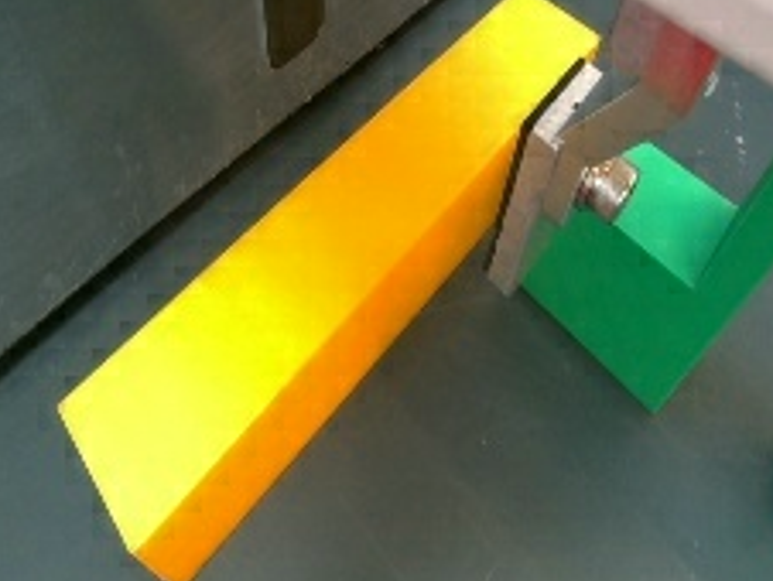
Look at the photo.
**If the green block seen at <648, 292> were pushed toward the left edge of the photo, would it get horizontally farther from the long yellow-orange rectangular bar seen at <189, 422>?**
no

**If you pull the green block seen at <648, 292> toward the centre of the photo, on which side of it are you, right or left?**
left

